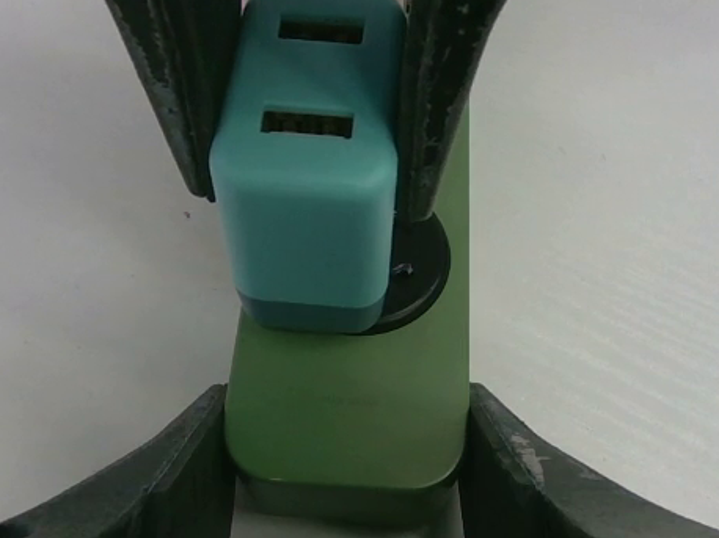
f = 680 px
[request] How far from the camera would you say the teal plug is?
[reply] approx. 89 millimeters
